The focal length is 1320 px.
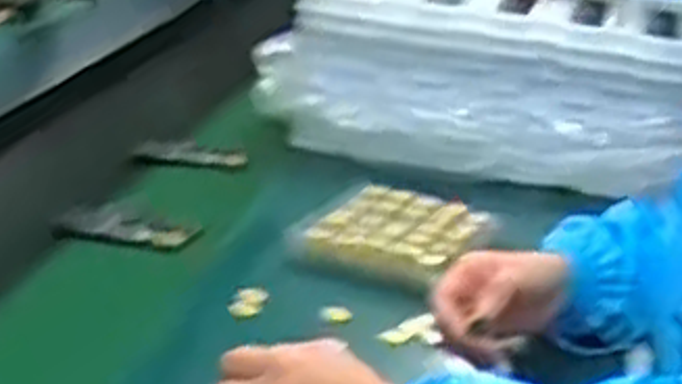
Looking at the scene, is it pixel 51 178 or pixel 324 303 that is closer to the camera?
pixel 324 303

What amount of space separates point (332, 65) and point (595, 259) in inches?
17.42

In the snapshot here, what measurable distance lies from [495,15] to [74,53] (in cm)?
108.5

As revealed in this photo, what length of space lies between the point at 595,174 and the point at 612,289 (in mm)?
374

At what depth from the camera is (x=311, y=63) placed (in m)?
1.392

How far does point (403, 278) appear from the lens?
1076 mm

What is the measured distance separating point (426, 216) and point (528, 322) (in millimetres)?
257

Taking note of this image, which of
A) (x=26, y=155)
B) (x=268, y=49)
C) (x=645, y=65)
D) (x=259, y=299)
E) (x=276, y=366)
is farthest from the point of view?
(x=26, y=155)

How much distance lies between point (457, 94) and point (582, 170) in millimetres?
155

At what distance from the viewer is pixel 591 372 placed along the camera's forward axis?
3.341ft

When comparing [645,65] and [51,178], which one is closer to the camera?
[645,65]

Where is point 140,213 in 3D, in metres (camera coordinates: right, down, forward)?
(-0.188, 0.021, 1.249)

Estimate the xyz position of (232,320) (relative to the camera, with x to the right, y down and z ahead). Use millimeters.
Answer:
(-82, 97, 999)

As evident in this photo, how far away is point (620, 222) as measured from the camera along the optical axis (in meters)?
1.053

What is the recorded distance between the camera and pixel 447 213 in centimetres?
119.0

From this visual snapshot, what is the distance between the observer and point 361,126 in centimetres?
135.4

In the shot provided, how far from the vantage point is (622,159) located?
135.9cm

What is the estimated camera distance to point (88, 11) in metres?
2.228

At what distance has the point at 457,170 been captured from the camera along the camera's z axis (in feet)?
4.557

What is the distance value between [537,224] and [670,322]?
58.2cm

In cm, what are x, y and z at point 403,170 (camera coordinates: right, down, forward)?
(6.5, -2.3, 137.3)

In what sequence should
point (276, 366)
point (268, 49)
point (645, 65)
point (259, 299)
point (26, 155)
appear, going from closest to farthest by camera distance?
point (276, 366) → point (259, 299) → point (645, 65) → point (268, 49) → point (26, 155)

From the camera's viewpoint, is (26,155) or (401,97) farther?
(26,155)
